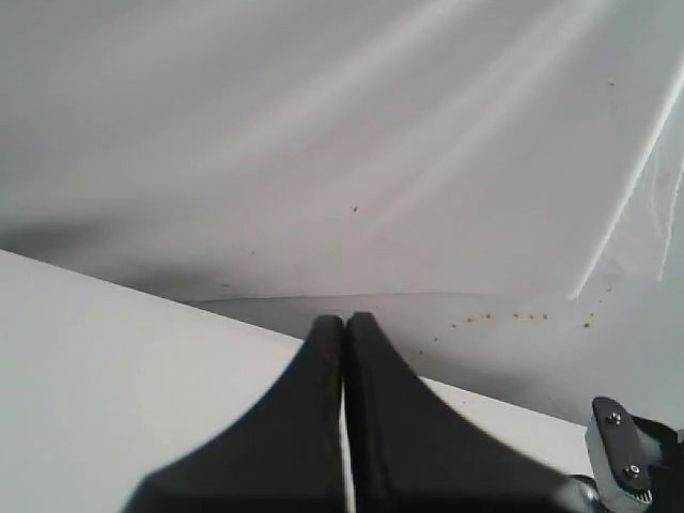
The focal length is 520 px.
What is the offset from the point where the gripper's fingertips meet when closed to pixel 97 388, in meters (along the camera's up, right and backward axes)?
(-0.119, -0.237, -0.397)

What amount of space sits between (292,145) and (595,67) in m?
0.391

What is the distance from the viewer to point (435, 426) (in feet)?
0.233

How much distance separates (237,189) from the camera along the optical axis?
2.456 ft

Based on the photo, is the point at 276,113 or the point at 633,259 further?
the point at 633,259

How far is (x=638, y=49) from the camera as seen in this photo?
624mm

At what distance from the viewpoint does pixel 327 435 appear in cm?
6.8

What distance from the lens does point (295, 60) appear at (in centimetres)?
66.8

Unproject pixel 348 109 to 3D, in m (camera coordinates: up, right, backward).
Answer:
(0.164, 0.012, -0.699)

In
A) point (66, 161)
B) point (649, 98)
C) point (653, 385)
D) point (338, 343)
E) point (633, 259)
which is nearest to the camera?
point (338, 343)

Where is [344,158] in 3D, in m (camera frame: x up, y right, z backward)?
(0.103, 0.006, -0.731)

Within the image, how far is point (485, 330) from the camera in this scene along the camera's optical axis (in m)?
0.863

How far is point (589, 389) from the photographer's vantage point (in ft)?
2.985

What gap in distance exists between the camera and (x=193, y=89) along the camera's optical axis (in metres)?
0.686

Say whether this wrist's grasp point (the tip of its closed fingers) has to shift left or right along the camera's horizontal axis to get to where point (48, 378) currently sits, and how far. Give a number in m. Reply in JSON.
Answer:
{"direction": "left", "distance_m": 0.278}

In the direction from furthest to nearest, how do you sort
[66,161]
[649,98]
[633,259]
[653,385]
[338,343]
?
[653,385]
[633,259]
[66,161]
[649,98]
[338,343]

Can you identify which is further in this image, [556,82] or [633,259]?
[633,259]

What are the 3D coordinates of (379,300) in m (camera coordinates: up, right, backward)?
(-0.108, 0.063, -0.836)

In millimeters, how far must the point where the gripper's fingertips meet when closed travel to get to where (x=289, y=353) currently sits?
603

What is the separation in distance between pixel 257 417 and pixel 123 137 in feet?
2.343

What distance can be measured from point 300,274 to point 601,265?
458mm

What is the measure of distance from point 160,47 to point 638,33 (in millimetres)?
571

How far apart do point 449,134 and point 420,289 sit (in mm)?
251

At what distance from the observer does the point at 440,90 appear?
68.4 centimetres

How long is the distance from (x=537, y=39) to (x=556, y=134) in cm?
12.7

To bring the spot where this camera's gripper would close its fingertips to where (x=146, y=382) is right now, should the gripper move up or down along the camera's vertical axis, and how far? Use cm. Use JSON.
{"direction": "down", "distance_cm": 12.3}
